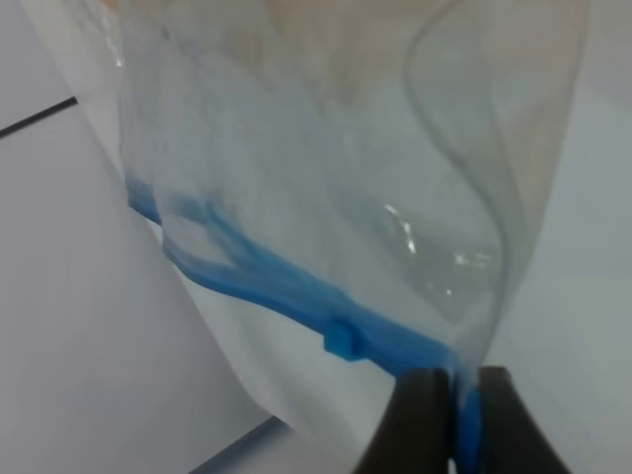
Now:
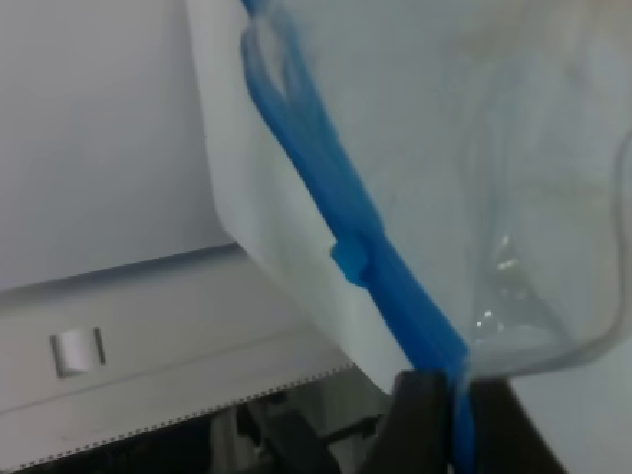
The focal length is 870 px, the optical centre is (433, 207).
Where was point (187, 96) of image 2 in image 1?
[178, 293]
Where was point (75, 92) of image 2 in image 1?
[72, 334]
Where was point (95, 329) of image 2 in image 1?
out of view
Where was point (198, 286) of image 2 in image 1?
[281, 460]
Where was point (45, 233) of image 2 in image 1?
out of view
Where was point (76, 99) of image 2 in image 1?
[76, 340]
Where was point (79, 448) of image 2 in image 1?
out of view
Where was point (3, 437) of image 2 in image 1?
out of view
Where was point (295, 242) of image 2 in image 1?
[305, 396]
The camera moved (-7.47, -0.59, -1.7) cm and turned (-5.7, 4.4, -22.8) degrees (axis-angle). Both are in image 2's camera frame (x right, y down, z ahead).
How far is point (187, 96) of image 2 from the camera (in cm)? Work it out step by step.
Same point in image 1: (178, 293)
Lens distortion: small
With the camera's turn undone = (178, 293) rotated by (5.7, -4.4, 22.8) degrees = (108, 88)
Disparity in x = 108 - 187 = -79 px
Pixels from centre = 108 - 433 = -325 px
Depth = (focal length * move right - pixels from centre * move ahead) / disparity = (870 * (-7.47) - (-325) * (-1.7)) / (-79) = (-6498.9 - 552.5) / (-79) = -7051.4 / (-79) = 89.3 cm
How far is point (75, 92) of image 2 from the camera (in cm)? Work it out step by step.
Same point in image 1: (72, 334)
Lens distortion: small
With the camera's turn undone = (72, 334) rotated by (5.7, -4.4, 22.8) degrees = (-12, 84)
Disparity in x = -12 - 75 = -87 px
Pixels from centre = -12 - 433 = -445 px
Depth = (focal length * move right - pixels from centre * move ahead) / disparity = (870 * (-7.47) - (-445) * (-1.7)) / (-87) = (-6498.9 - 756.5) / (-87) = -7255.4 / (-87) = 83.4 cm
